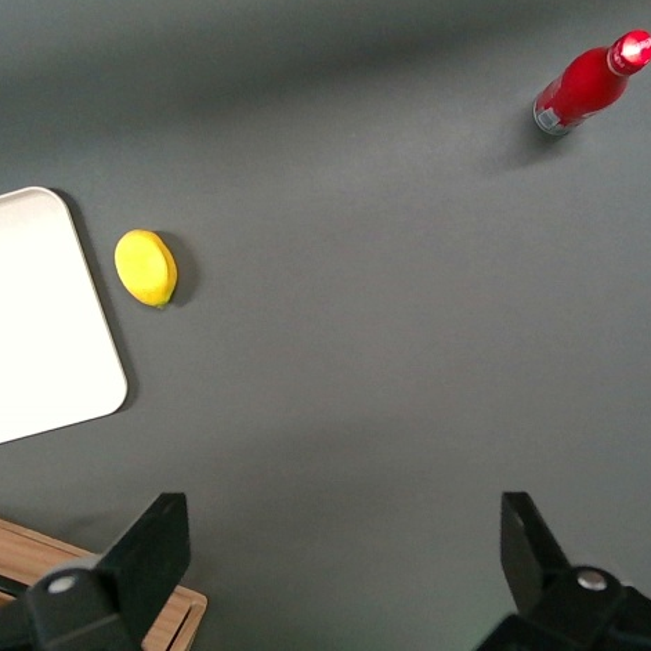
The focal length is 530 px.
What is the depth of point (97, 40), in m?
0.58
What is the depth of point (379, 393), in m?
0.63
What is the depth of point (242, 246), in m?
0.61
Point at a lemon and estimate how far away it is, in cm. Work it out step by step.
Position in the image: (143, 257)
Opposite edges: (124, 234), (169, 301)
Apparent size = sqrt((169 - 124)^2 + (301 - 234)^2) = 81 px
Physical size: about 8.4 cm
Distance from the camera = focal length * physical size / apparent size = 530 * 8.4 / 81 = 55.0 cm
